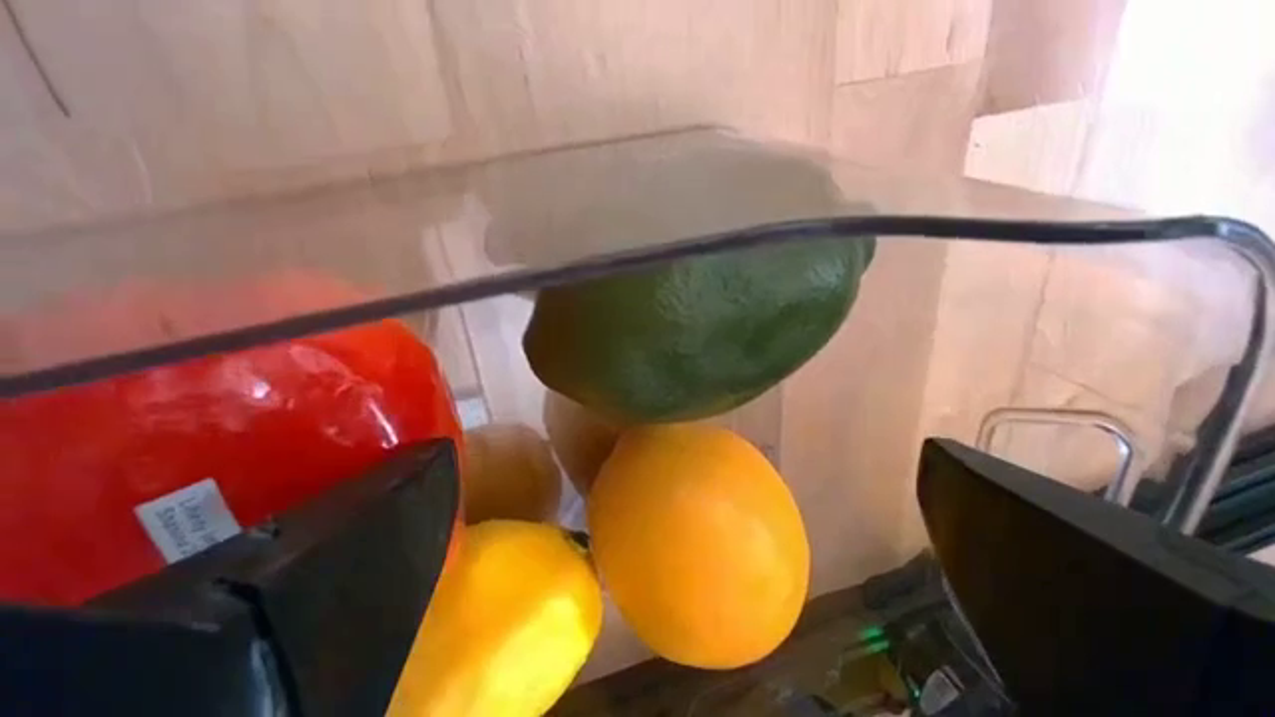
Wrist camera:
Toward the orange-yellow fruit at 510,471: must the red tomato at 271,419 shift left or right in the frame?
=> right
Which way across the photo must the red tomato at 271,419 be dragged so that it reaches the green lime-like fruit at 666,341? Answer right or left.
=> right
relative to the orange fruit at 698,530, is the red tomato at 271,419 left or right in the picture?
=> left
